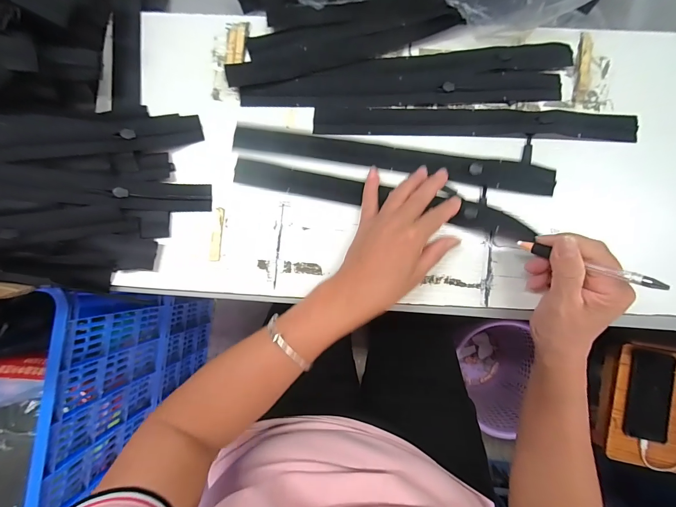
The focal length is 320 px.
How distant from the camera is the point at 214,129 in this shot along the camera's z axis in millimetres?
364

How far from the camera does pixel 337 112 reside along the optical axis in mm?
366

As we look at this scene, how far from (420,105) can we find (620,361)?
26.48 inches

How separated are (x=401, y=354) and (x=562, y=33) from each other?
455 millimetres

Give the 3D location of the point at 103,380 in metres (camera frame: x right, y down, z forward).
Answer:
(-0.445, 0.241, 0.615)

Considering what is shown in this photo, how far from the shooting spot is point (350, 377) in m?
0.523

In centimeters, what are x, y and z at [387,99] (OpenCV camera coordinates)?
(5.5, -17.2, 36.1)

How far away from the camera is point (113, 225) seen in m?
0.344

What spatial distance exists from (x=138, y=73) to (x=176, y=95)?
0.173 feet

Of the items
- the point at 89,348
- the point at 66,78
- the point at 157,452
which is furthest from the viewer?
the point at 89,348

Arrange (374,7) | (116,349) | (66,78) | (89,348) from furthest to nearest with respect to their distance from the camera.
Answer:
(116,349)
(89,348)
(374,7)
(66,78)

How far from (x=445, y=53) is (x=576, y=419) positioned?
1.326ft

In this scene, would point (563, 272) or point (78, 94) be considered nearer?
point (563, 272)

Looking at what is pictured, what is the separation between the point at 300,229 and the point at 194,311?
0.755 meters

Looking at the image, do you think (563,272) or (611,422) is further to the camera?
(611,422)

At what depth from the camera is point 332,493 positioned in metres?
0.286

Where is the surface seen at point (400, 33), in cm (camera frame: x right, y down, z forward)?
(7.1, -24.9, 36.7)

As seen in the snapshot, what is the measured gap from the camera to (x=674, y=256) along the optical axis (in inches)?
15.34

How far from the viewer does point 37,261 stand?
32.6 centimetres

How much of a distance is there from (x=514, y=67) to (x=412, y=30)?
120 mm

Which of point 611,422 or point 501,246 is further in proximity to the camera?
point 611,422

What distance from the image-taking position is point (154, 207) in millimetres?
352

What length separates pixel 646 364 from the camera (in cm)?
66.8
